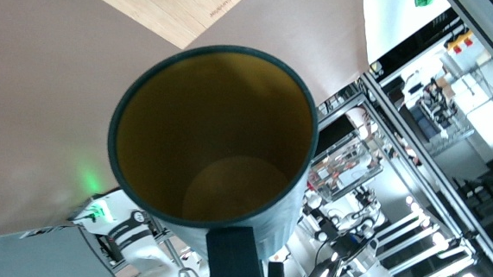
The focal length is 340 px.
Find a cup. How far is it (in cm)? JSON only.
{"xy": [216, 136], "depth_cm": 19.8}
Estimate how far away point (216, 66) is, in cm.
15.4
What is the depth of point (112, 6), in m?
0.481
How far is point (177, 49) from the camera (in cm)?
65.1
